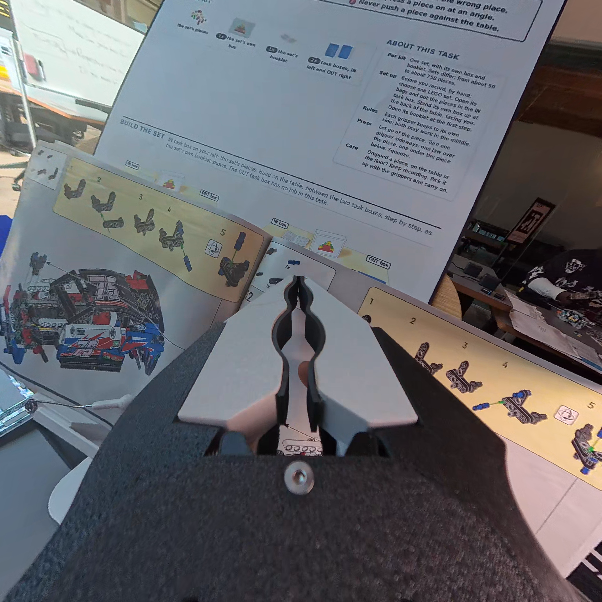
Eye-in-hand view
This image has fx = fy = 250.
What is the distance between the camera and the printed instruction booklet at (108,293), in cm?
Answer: approximately 19.2 cm
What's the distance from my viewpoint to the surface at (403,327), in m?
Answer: approximately 0.149 m
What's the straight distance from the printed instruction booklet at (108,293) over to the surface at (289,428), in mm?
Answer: approximately 167 mm
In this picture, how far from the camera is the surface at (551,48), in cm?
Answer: approximately 225.0 cm
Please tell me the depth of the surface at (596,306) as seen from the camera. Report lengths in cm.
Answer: approximately 154.4 cm
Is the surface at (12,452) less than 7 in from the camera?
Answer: nope
